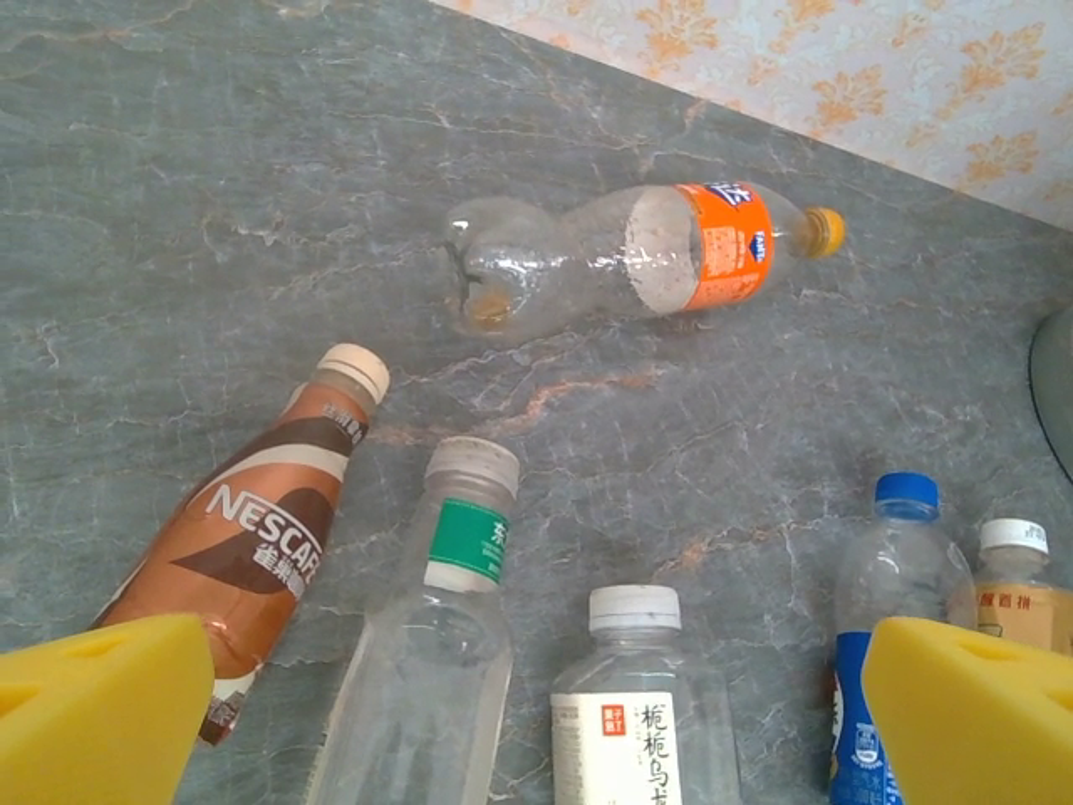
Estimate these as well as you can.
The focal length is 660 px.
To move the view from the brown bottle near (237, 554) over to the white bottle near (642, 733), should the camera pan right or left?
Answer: right
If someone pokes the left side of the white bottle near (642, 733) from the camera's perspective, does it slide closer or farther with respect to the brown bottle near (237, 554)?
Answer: farther
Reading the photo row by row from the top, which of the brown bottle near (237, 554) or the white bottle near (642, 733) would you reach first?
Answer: the brown bottle
